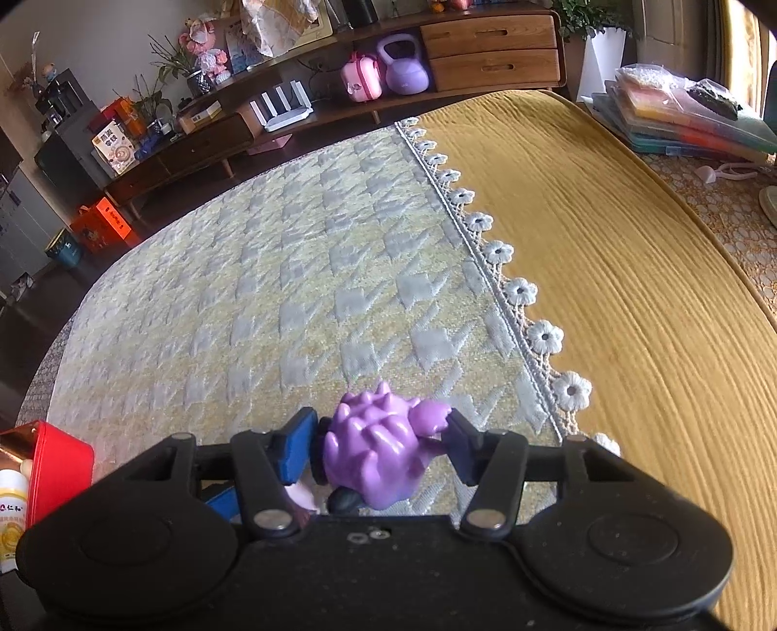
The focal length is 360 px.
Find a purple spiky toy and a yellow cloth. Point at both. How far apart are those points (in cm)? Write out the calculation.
Purple spiky toy: at (379, 443), depth ≈ 11.7 cm
Yellow cloth: at (673, 338), depth ≈ 15.6 cm
Offset across the image ≈ 17.0 cm
Depth offset = 15.6 − 11.7 = 3.9 cm
Total distance = √(offset across the image² + depth offset²) = √(17.0² + 3.9²) = 17.4 cm
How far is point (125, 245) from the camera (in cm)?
174.9
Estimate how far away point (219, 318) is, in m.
0.276
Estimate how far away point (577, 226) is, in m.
0.219
